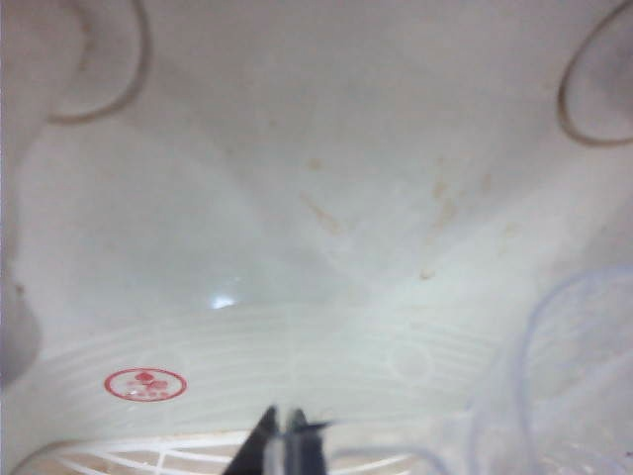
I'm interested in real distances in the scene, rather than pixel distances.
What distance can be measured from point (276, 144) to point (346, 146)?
0.014 m

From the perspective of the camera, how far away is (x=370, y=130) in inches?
3.32

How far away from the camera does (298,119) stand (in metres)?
0.081

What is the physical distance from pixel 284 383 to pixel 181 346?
1.67 inches

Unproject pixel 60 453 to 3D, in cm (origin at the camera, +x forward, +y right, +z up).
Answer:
(18.7, -11.0, -8.9)

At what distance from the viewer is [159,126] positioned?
80mm

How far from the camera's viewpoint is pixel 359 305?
0.423ft

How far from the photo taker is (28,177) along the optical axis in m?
0.086

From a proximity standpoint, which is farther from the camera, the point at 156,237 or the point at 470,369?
the point at 470,369

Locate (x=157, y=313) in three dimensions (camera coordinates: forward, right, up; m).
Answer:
(0.123, -0.046, -0.020)

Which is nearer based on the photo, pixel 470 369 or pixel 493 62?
pixel 493 62

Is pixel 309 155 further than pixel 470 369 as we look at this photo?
No

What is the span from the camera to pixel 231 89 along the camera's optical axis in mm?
76

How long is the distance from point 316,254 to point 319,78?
0.046m

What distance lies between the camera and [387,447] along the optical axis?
0.636 ft

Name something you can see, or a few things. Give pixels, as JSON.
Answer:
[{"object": "plastic mug", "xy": [564, 386]}]

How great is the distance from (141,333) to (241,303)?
0.032m

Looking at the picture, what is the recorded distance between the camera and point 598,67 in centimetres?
7.9
